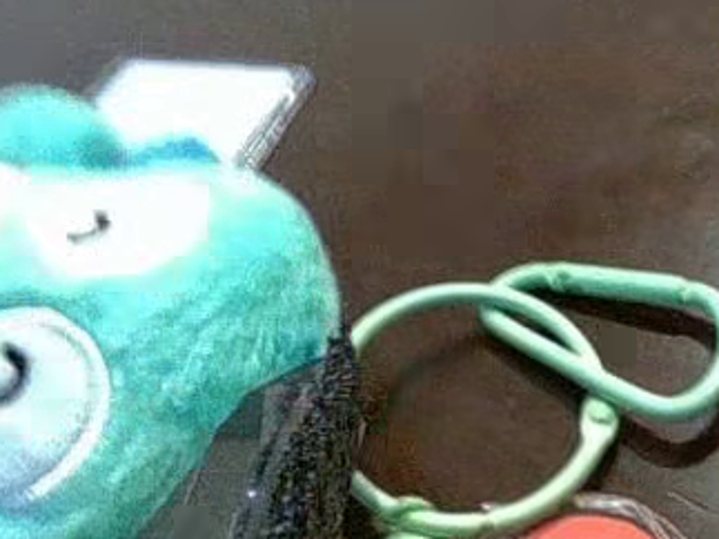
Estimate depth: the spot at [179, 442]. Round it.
Around 10 centimetres

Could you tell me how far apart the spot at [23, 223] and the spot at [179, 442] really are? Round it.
Around 3 centimetres

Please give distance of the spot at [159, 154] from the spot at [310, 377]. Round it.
Around 5 centimetres

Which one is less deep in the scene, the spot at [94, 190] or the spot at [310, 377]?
The spot at [310, 377]

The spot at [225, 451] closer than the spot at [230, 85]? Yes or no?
Yes

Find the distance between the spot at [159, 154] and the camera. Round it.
Around 13 centimetres

